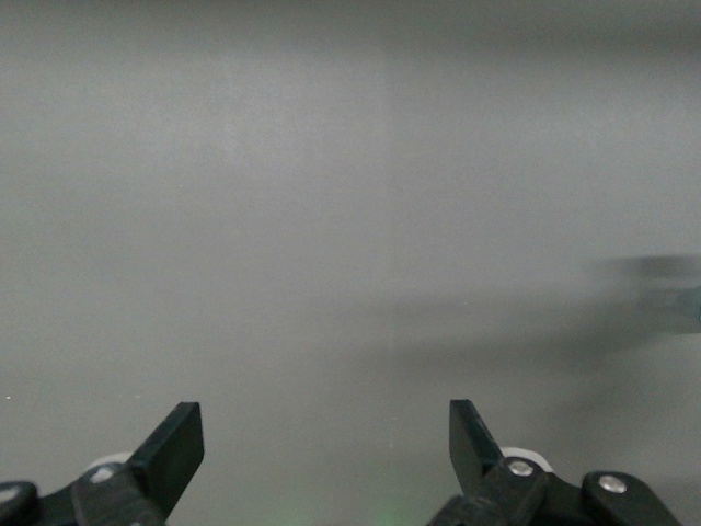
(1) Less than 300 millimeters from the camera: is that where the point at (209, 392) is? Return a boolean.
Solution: false
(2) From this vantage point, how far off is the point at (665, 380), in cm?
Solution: Its depth is about 65.5 centimeters.
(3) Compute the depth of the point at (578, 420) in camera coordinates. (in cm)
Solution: That's 66.1 centimeters.
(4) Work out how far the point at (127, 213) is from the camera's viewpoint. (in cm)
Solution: Close to 58.3 centimeters.
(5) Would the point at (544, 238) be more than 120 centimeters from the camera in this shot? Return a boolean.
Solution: false
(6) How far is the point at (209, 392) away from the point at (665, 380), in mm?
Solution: roughly 701 millimeters
